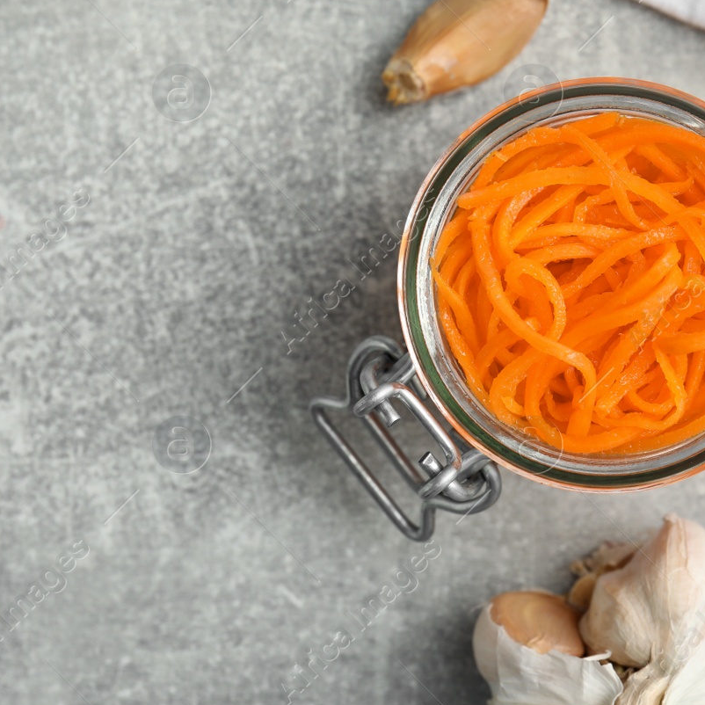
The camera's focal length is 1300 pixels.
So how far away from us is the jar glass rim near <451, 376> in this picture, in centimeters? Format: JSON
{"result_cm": 26.8}
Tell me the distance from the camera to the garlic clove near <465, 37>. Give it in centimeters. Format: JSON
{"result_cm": 31.0}
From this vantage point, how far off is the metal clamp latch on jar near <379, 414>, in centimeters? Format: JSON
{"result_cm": 30.8}
